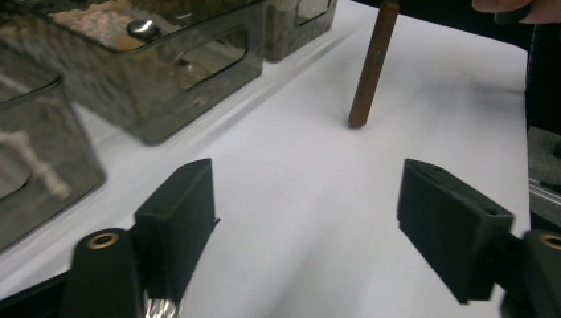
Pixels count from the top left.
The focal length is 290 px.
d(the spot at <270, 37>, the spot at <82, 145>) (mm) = 214
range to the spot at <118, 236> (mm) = 63
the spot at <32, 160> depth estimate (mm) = 146
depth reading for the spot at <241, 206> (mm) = 193
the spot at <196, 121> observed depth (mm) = 246
